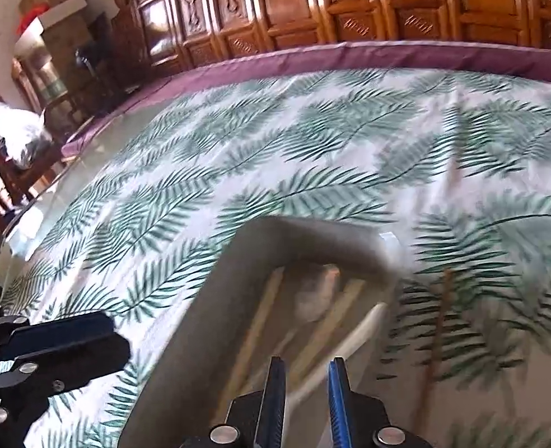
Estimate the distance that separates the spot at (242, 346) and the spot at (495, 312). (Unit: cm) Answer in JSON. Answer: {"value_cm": 18.6}
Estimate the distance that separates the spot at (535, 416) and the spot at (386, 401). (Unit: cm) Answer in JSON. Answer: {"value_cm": 9.9}
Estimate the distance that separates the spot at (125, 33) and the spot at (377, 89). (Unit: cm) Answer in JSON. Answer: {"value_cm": 167.1}
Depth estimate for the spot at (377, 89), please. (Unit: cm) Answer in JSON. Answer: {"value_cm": 48.4}
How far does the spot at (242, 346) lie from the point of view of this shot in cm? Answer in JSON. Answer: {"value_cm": 24.3}
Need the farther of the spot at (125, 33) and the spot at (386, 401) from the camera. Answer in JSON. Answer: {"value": "spot at (125, 33)"}
